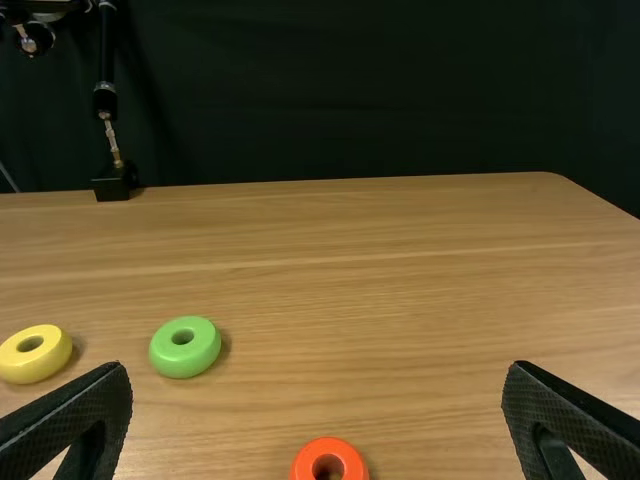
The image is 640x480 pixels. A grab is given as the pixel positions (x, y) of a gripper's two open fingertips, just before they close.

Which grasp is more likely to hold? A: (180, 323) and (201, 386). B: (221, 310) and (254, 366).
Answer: A

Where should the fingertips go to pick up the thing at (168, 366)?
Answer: [[136, 369], [234, 338]]

